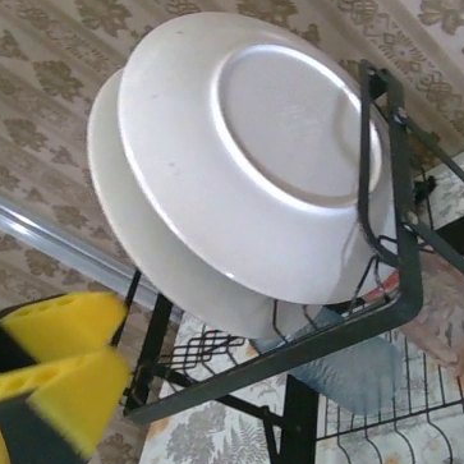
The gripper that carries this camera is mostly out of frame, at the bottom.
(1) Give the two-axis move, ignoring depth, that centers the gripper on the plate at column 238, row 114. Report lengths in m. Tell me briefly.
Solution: You'd go 0.005 m left and 0.027 m up.
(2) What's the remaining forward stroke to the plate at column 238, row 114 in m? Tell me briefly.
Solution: 0.199 m ahead.
